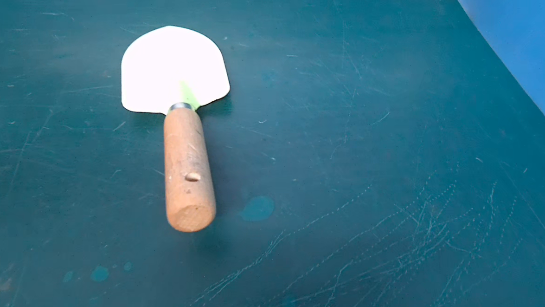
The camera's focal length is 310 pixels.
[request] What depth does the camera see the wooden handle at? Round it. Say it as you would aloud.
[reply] Seventeen centimetres.
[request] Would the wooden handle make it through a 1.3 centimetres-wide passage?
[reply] No.
